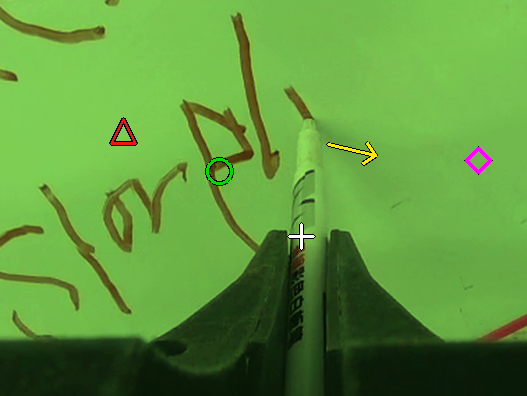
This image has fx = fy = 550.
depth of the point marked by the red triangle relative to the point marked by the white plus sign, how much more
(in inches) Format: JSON {"value_in": 2.4}
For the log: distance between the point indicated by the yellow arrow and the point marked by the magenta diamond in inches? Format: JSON {"value_in": 1.6}
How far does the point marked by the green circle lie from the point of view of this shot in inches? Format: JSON {"value_in": 7.9}
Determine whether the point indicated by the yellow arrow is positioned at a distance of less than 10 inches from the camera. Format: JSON {"value": true}
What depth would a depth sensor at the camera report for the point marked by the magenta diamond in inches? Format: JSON {"value_in": 7.7}
